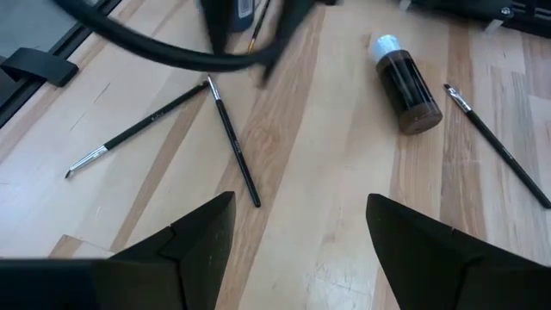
[INFO] the white cap located at (x=386, y=46) fingertip range (inches): 9
